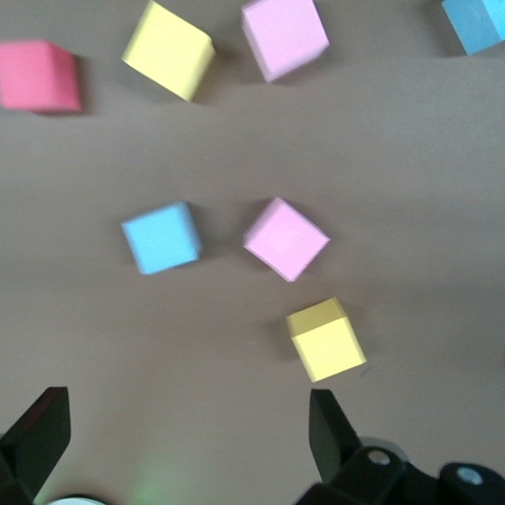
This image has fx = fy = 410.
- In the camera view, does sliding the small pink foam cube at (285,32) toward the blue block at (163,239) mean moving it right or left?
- Left
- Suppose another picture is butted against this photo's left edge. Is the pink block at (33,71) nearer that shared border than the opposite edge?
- Yes
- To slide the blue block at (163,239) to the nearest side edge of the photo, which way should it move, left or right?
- Left
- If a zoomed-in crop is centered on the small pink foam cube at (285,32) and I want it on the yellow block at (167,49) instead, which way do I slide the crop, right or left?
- Left
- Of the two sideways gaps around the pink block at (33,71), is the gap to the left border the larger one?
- No
